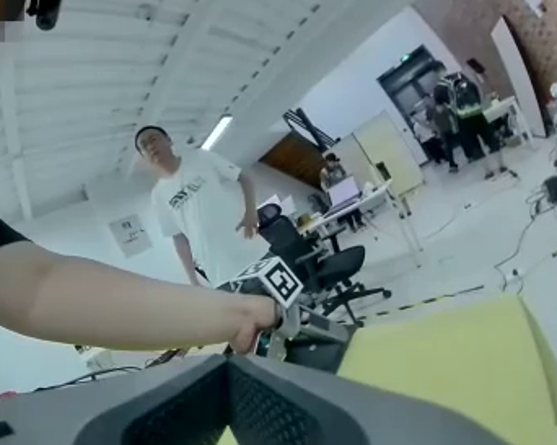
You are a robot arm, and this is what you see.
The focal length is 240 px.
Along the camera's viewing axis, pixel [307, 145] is 629 centimeters out.
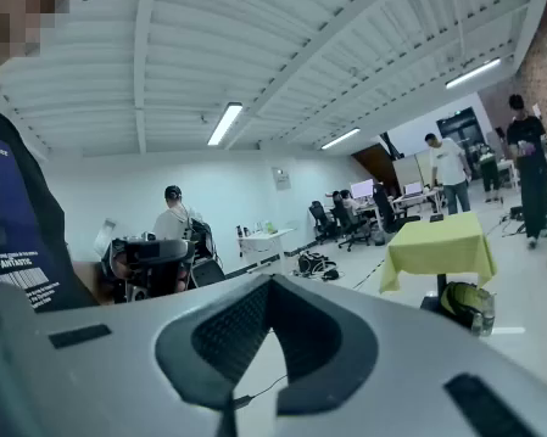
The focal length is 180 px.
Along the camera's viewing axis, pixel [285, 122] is 360 centimeters out.
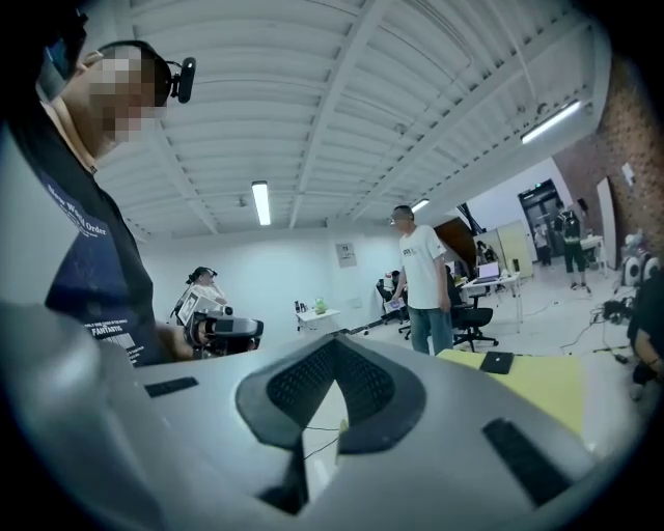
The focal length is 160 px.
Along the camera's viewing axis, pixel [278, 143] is 158 centimeters out.
